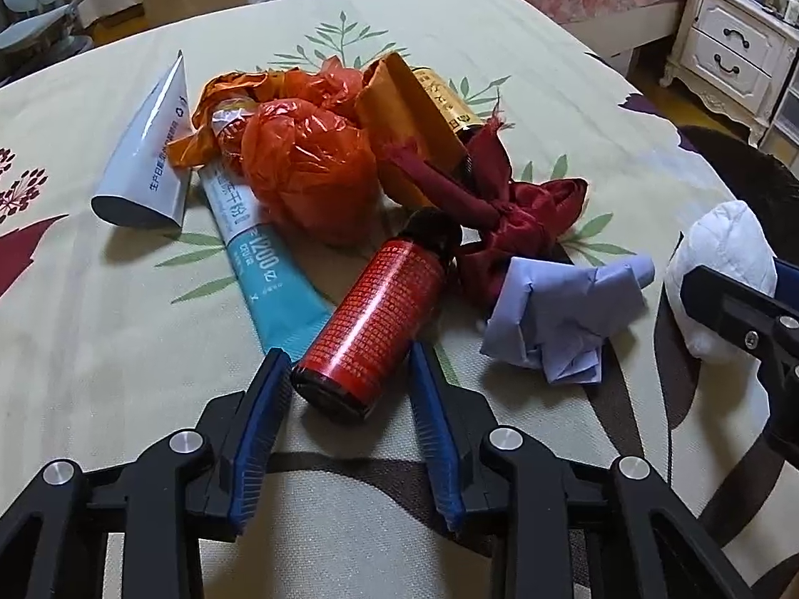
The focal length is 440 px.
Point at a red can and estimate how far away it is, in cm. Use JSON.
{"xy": [379, 320], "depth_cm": 11.3}
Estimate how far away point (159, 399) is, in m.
0.121
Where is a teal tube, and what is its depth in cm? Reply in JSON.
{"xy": [265, 270], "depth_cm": 14.1}
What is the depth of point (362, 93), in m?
0.133
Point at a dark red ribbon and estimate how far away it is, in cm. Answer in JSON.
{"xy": [513, 219], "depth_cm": 13.3}
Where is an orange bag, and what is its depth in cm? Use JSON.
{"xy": [307, 164], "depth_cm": 12.7}
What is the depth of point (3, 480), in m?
0.099
